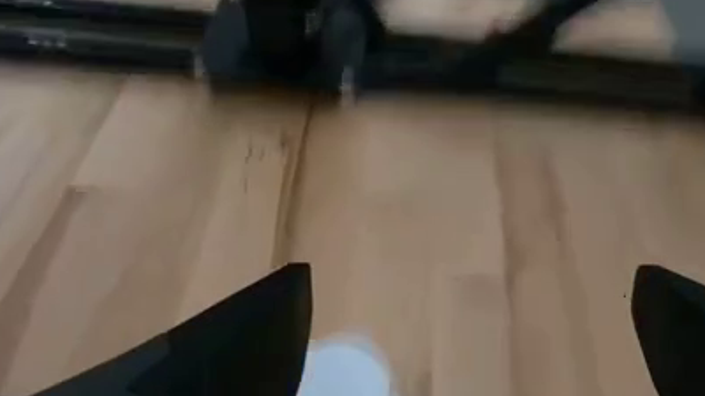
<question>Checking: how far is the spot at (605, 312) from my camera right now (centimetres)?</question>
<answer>33.2 centimetres</answer>
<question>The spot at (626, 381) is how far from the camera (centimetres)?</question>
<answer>30.2 centimetres</answer>
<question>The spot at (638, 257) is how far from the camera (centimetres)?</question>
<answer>36.1 centimetres</answer>
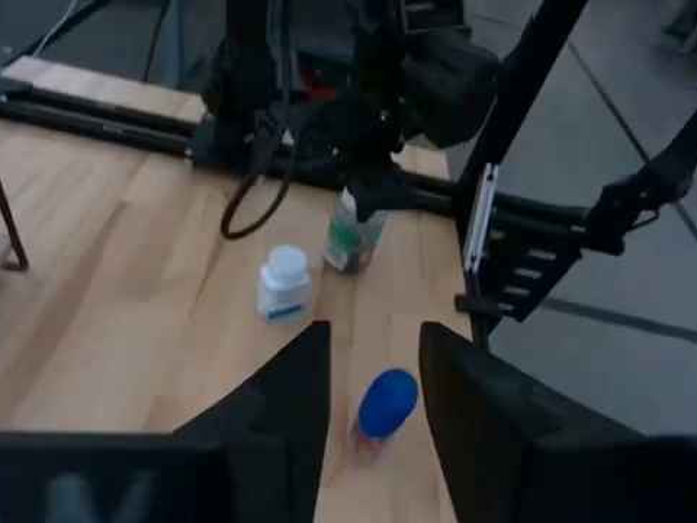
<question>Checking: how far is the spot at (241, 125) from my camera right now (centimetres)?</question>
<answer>67.4 centimetres</answer>
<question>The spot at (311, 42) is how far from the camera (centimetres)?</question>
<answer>255.5 centimetres</answer>
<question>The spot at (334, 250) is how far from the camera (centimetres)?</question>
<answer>59.9 centimetres</answer>
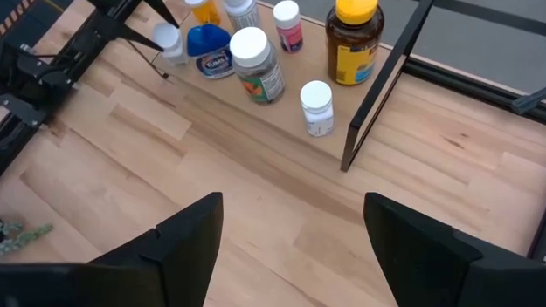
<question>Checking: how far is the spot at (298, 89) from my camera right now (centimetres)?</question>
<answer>46.1 centimetres</answer>
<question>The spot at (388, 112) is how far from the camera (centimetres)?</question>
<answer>46.7 centimetres</answer>
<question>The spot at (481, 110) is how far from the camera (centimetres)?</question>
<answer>44.1 centimetres</answer>
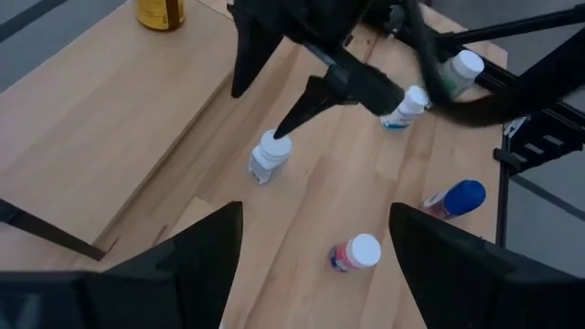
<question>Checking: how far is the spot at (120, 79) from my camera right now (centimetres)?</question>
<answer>39.9 centimetres</answer>
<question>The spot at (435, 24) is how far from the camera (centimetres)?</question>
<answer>75.6 centimetres</answer>
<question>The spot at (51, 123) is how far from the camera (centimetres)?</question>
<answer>35.2 centimetres</answer>
